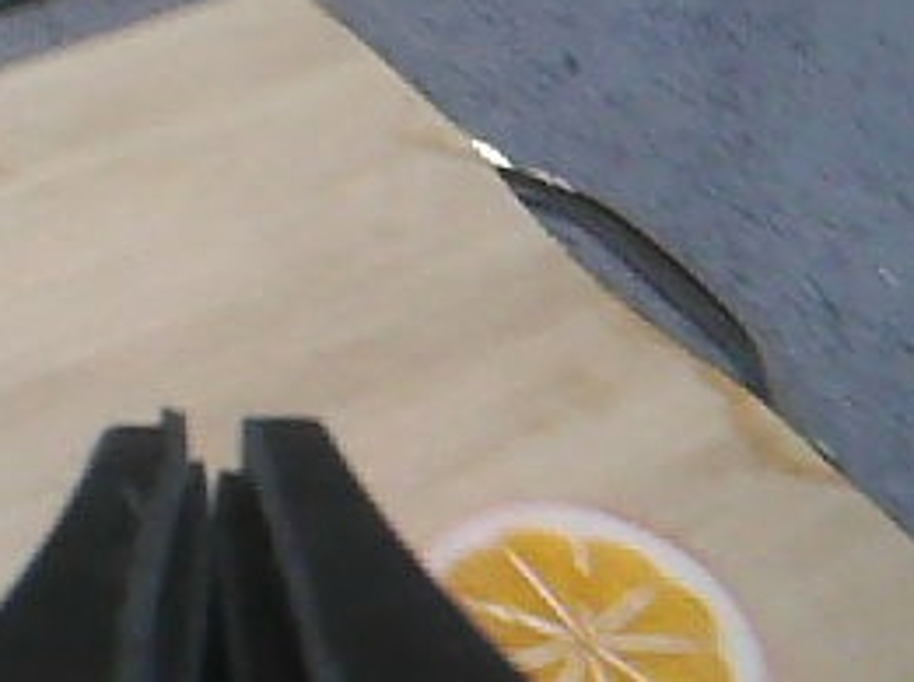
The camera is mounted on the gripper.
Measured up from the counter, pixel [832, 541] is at 1.6cm.
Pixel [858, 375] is 0.0cm above the counter.
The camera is 25.7cm above the counter.
